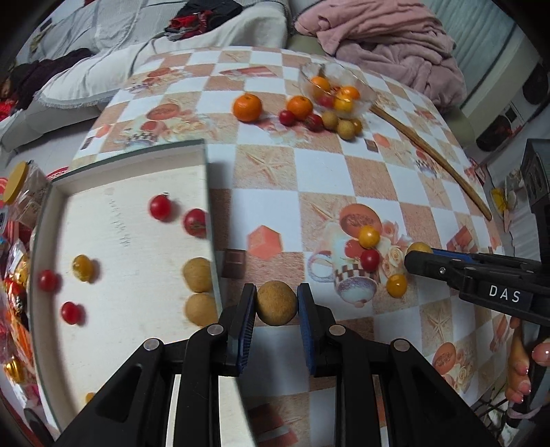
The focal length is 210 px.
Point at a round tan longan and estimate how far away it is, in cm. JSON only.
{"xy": [276, 303], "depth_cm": 10.8}
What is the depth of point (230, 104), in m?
0.257
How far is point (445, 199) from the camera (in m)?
0.260
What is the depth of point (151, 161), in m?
0.182
